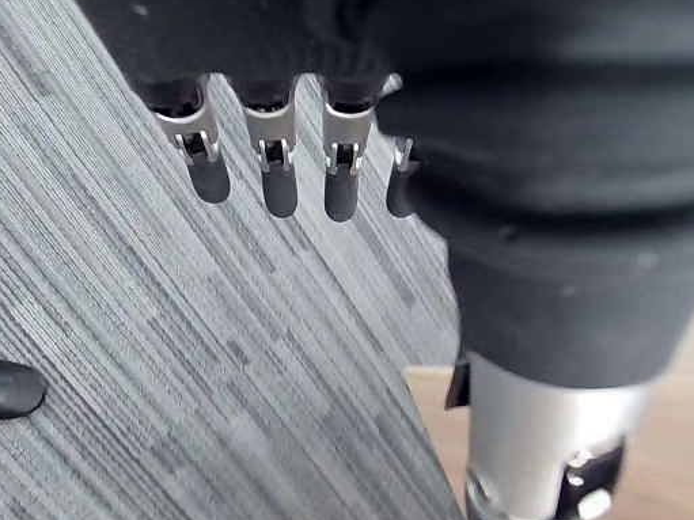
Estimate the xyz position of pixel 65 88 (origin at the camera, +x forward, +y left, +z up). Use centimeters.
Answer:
(54.8, 37.5, 22.7)

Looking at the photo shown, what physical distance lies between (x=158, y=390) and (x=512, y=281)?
1.895ft

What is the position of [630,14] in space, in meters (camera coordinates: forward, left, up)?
(0.037, -0.024, 0.020)

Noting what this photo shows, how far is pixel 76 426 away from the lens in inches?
18.69

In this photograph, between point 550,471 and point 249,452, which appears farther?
point 249,452

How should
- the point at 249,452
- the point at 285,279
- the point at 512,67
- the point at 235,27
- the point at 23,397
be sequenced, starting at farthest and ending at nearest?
the point at 285,279 → the point at 249,452 → the point at 23,397 → the point at 235,27 → the point at 512,67

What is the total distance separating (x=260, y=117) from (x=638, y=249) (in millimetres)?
114

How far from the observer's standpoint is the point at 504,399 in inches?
2.47

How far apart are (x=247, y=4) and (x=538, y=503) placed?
0.287 feet

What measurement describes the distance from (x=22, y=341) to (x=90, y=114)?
31.0 cm

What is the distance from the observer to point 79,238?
0.519 meters

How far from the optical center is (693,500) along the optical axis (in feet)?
1.333

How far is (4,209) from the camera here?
1.582 feet

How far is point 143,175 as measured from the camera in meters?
0.580

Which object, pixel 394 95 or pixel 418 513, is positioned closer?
pixel 394 95

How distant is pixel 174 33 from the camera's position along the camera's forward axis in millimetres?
67

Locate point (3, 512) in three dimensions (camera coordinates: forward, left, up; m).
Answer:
(0.421, 0.383, -0.281)

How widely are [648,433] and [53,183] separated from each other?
0.735 meters

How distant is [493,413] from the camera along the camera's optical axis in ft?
0.215

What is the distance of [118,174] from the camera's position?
0.562m

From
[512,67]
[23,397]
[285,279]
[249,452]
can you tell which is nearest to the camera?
[512,67]

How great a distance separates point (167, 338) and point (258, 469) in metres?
0.233

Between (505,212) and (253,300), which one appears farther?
(253,300)
